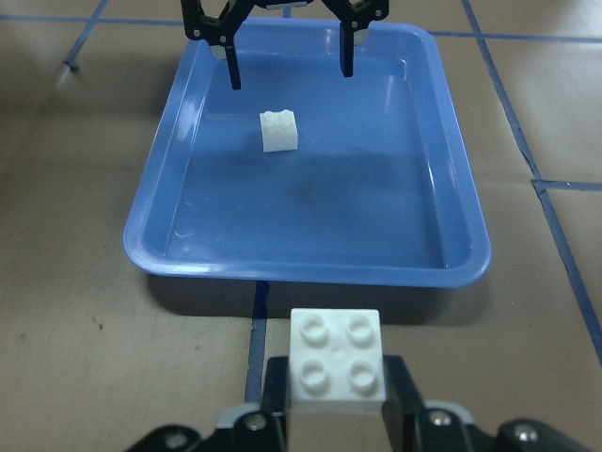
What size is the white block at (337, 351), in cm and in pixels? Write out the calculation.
True span ~ 3.4 cm
Opposite edges: (337, 310), (337, 411)
Apparent span = 411 - 310 = 101 px
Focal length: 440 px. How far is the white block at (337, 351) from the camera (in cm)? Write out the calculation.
Distance from the camera = focal length * true span / apparent span = 440 * 3.4 / 101 = 14.8 cm
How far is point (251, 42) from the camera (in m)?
0.498
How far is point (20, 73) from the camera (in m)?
0.474
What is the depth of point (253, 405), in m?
0.125
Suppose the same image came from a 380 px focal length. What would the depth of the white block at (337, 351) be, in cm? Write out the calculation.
Distance from the camera = focal length * true span / apparent span = 380 * 3.4 / 101 = 12.8 cm
